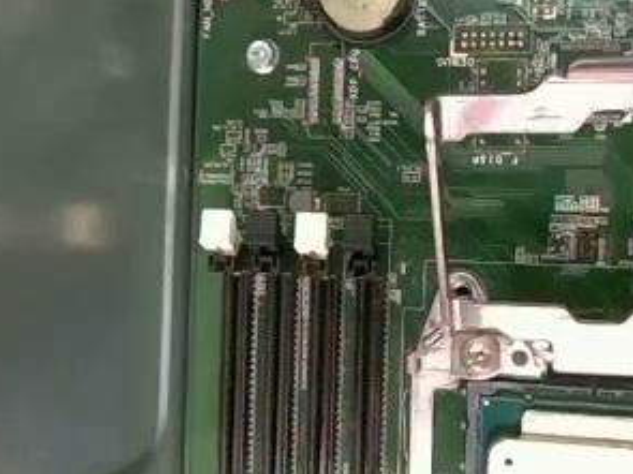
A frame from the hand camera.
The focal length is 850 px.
Operator: distance camera the spot at pixel (x=340, y=397)
[A] 0.849 m
[B] 0.400 m
[C] 0.188 m
[D] 1.805 m
Robot: [C]
Operator: distance camera the spot at pixel (x=305, y=419)
[A] 0.295 m
[B] 0.459 m
[C] 0.713 m
[D] 0.190 m
Robot: [D]
Operator: distance camera the spot at pixel (x=35, y=335)
[A] 0.144 m
[B] 0.499 m
[C] 0.269 m
[D] 0.928 m
Robot: [A]
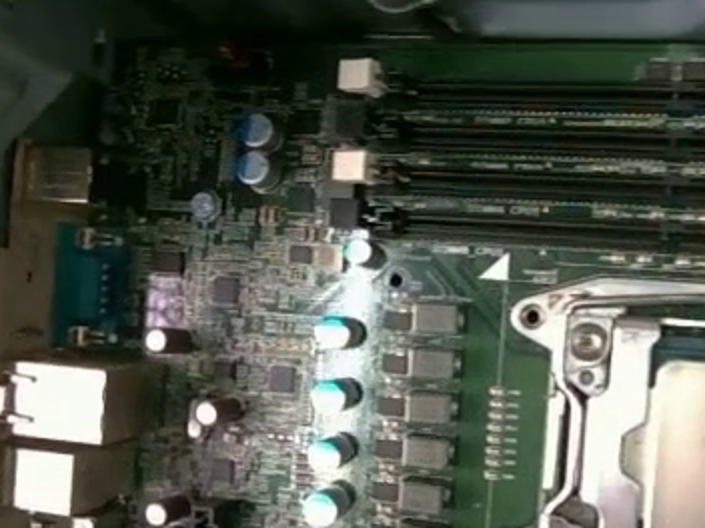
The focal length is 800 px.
Operator: distance camera the cpu cover @ (x=613, y=449)
[A] 0.071 m
[B] 0.109 m
[C] 0.047 m
[D] 0.166 m
Robot: [D]
Operator: distance camera the spot at pixel (x=361, y=415)
[A] 0.187 m
[B] 0.302 m
[C] 0.116 m
[D] 0.488 m
Robot: [A]
Operator: distance camera the spot at pixel (x=703, y=325)
[A] 0.077 m
[B] 0.166 m
Robot: [B]
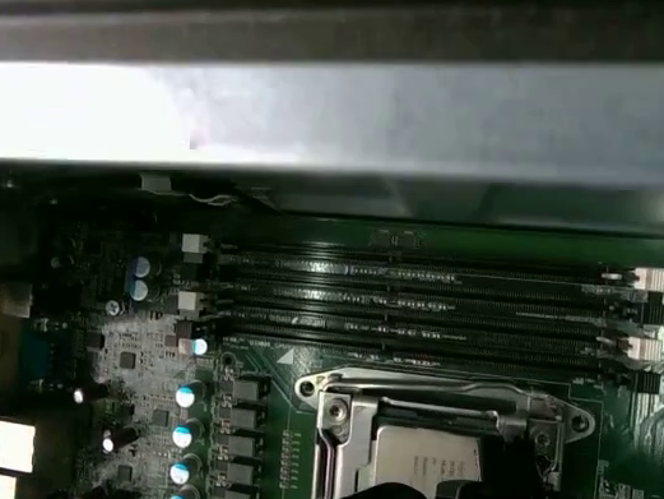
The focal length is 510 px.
Operator: distance camera the silvery cpu cover @ (x=436, y=398)
[A] 0.103 m
[B] 0.171 m
[C] 0.063 m
[D] 0.038 m
Robot: [B]
Operator: distance camera the spot at pixel (x=343, y=79)
[A] 0.056 m
[B] 0.031 m
Robot: [B]
Operator: distance camera the spot at pixel (x=47, y=336)
[A] 0.356 m
[B] 0.206 m
Robot: [B]
